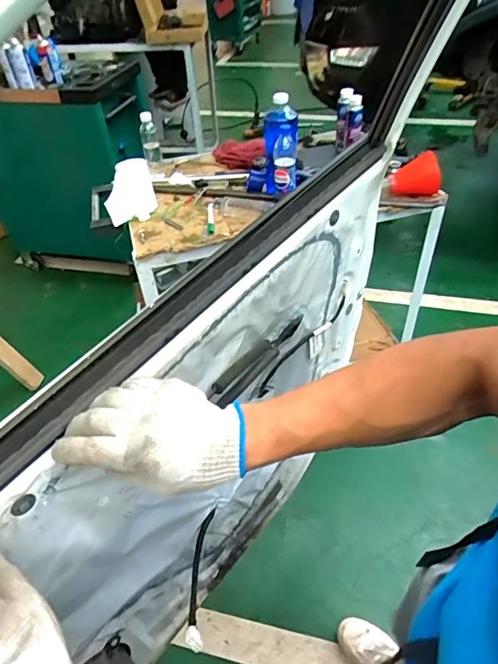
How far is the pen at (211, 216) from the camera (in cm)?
129.8
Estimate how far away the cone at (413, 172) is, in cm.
130.4
